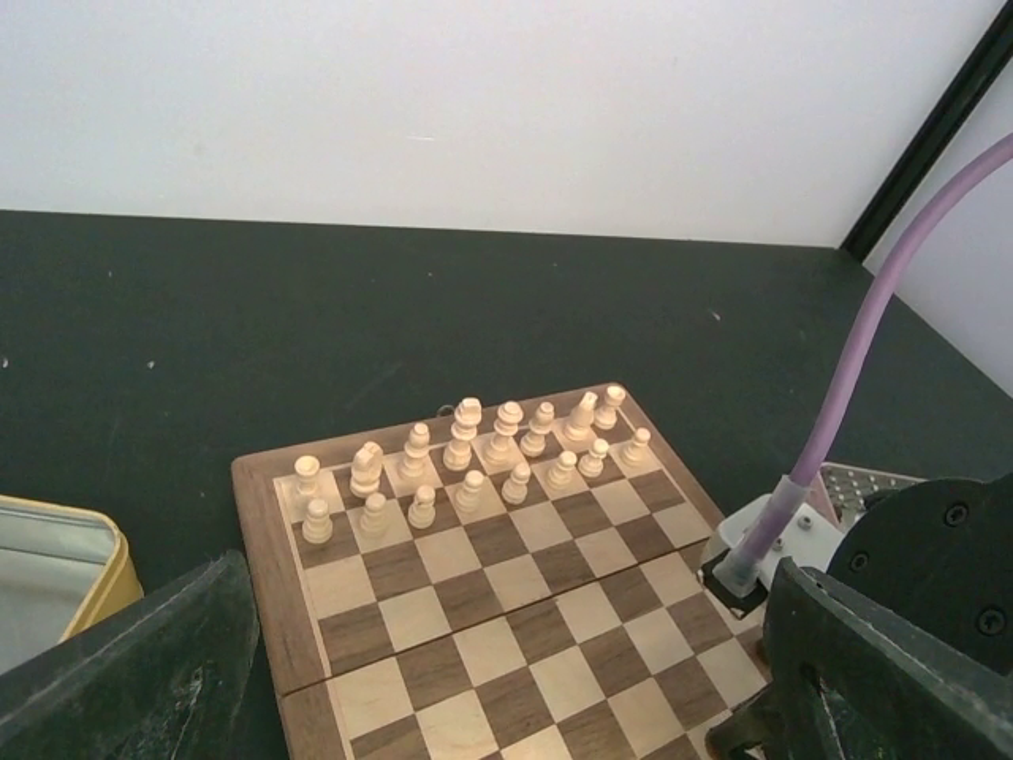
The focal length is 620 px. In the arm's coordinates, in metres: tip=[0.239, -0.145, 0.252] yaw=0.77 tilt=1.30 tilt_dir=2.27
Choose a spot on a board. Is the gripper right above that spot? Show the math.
Board: at (475, 634)
Going straight down, the gripper lands: below the image
Offset right in the image ≈ 0.035 m
Offset up in the image ≈ 0.102 m
Image right, in the arm's axes = (cos(yaw), sin(yaw)) = (cos(0.77), sin(0.77)) = (0.718, 0.696)
Image up, in the arm's axes = (-sin(yaw), cos(yaw)) = (-0.696, 0.718)
Move = offset right × image right + offset up × image up = 0.035 × (0.718, 0.696) + 0.102 × (-0.696, 0.718) = (-0.046, 0.098) m
Target = tip + move = (0.239, -0.145) + (-0.046, 0.098) = (0.193, -0.047) m
Length of the move = √((-0.046)² + 0.098²) = 0.108 m
Lined up (within 0.02 m)? 0.108 ≥ 0.02, so no
